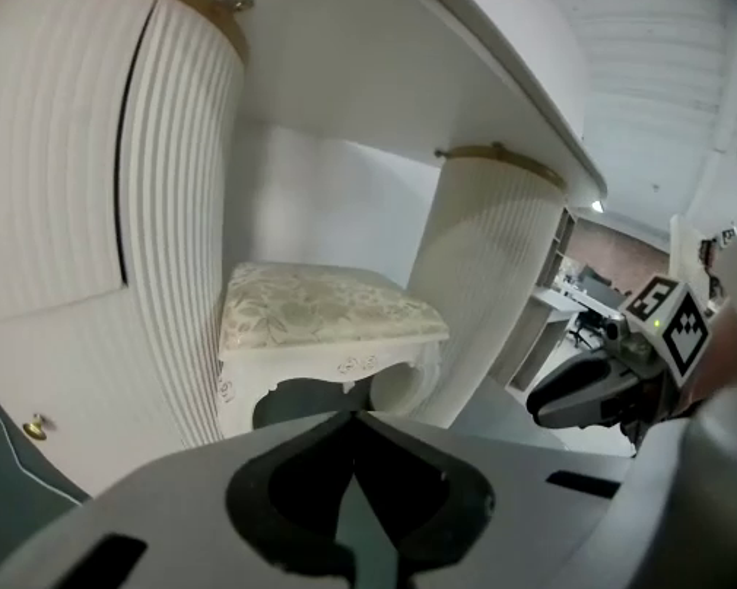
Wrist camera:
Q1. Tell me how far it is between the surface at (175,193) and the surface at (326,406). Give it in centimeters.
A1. 61.7 centimeters.

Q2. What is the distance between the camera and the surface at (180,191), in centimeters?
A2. 14.7 centimeters.

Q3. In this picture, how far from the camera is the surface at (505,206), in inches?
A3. 13.7 inches.

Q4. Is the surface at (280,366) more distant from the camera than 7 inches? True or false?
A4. True.

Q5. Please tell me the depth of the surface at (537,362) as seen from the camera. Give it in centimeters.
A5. 138.1 centimeters.

